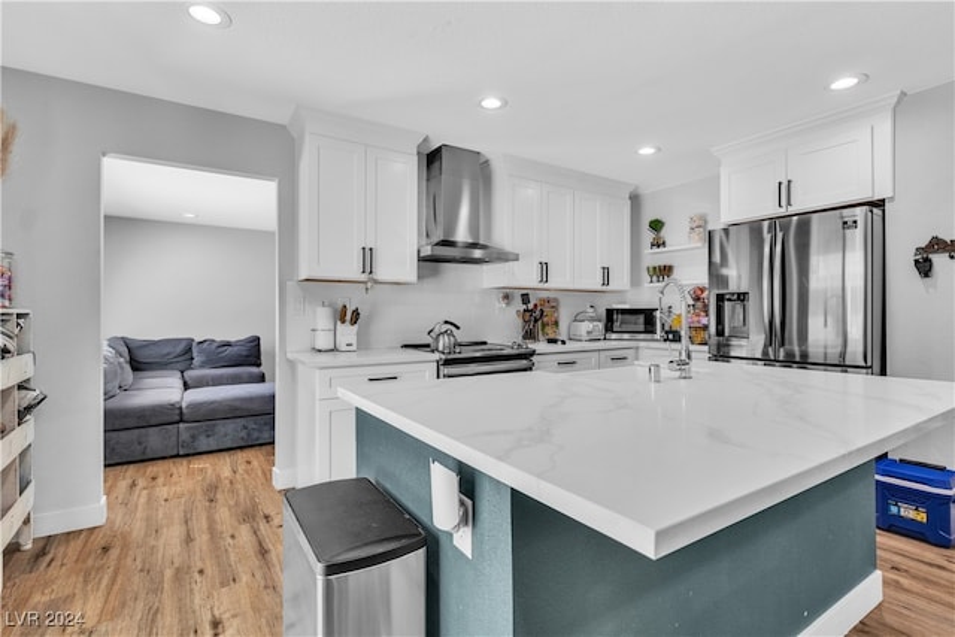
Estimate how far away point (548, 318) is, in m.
4.56
